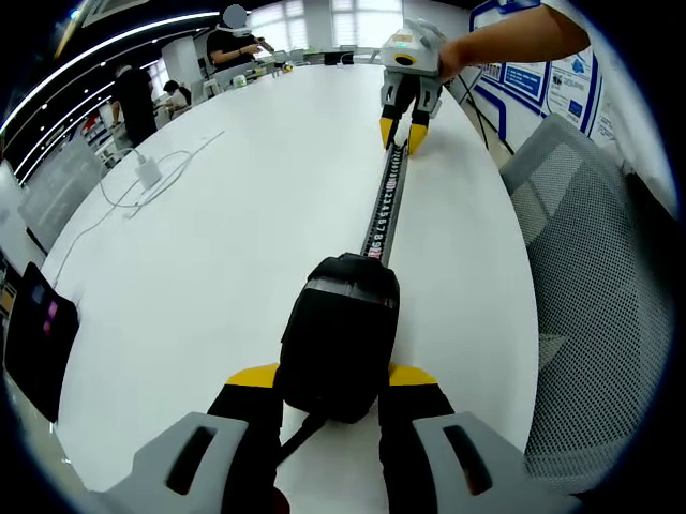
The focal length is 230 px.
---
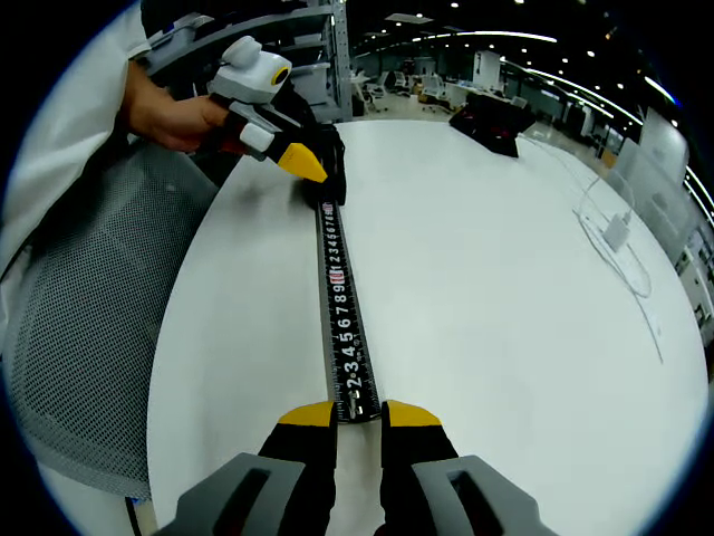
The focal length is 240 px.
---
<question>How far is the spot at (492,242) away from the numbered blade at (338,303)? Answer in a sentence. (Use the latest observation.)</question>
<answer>The Euclidean distance from the spot at (492,242) to the numbered blade at (338,303) measures 16.1 cm.</answer>
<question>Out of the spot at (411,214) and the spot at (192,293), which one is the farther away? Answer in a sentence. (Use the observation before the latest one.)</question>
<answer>Of the pair the spot at (411,214) and the spot at (192,293), the one farther out is the spot at (411,214).</answer>
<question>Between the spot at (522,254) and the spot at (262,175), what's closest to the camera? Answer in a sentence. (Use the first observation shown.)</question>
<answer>Comparing the spot at (522,254) and the spot at (262,175), the smaller distance from the camera belongs to the spot at (522,254).</answer>
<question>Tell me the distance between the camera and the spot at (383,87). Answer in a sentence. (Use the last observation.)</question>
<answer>Relative to the camera, the spot at (383,87) sits at a depth of 366.2 cm.</answer>
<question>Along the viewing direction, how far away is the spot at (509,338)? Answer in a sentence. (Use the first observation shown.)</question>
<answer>From the lens, the spot at (509,338) is about 14.5 cm away.</answer>
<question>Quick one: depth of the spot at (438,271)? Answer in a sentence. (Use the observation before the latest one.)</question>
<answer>The camera sees the spot at (438,271) at a depth of 18.9 cm.</answer>
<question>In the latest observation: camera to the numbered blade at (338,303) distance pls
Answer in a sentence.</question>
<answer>From the lens, the numbered blade at (338,303) is about 16.1 cm away.</answer>
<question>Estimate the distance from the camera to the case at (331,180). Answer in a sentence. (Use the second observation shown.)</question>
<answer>The distance from the camera to the case at (331,180) is 23.2 cm.</answer>
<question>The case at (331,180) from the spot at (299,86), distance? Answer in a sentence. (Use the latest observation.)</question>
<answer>The case at (331,180) and the spot at (299,86) sit about 114.7 cm from each other.</answer>
